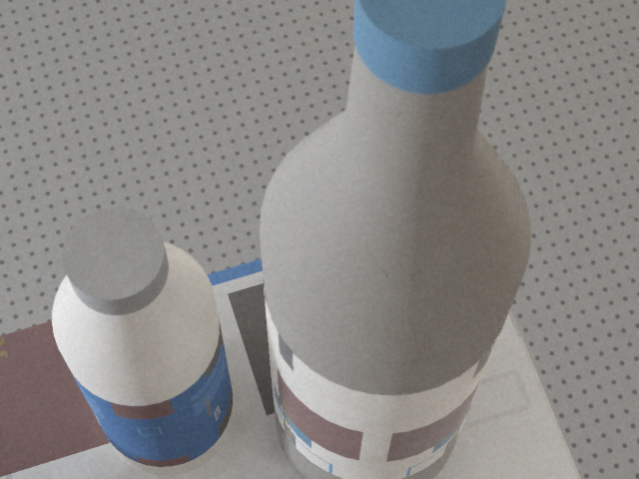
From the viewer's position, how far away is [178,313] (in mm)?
399

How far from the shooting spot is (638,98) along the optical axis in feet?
5.437

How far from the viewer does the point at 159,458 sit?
0.488 m

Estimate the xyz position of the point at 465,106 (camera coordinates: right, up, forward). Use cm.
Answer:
(3.1, 2.8, 27.2)

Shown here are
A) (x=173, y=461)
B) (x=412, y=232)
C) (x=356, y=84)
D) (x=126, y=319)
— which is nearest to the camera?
(x=356, y=84)

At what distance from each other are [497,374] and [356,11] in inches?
12.00

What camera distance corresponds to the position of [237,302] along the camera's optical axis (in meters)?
0.545

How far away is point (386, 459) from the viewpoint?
1.451 ft

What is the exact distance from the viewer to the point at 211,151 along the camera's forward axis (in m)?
1.620

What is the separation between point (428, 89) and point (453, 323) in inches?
3.73

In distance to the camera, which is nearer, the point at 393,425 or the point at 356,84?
the point at 356,84

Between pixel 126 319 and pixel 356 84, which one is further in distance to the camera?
pixel 126 319

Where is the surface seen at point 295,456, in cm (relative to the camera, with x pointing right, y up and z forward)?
(-0.9, -8.4, 49.4)

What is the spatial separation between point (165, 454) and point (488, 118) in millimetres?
1216

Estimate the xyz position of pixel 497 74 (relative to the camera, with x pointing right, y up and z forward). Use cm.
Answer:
(23.4, 21.7, 167.0)

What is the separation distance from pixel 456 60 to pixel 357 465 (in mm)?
233

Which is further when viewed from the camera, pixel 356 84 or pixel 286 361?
pixel 286 361

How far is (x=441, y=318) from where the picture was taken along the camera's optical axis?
0.333 m

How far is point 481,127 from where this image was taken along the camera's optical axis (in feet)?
5.373

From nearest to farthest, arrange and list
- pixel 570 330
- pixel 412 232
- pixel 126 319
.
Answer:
pixel 412 232 < pixel 126 319 < pixel 570 330

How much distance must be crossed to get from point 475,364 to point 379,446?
0.064 m

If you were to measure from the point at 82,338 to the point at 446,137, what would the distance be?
16.7cm

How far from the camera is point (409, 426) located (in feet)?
1.333
